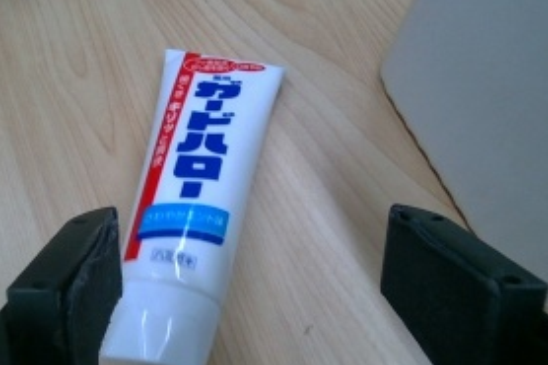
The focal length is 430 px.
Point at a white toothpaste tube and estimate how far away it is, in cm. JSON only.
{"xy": [217, 93], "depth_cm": 19.1}
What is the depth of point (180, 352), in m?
0.146
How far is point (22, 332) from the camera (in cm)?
6.5
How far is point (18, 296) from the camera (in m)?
0.064
